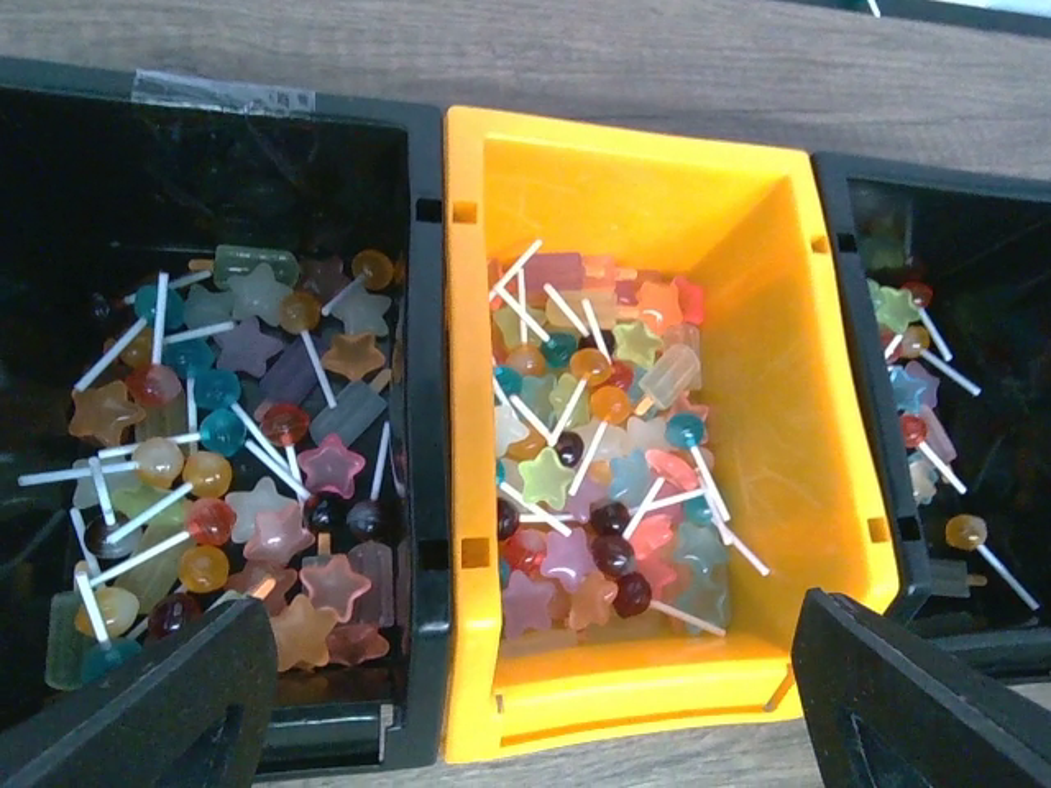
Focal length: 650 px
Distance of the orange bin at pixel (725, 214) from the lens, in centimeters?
22.5 cm
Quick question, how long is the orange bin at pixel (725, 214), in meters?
0.180 m
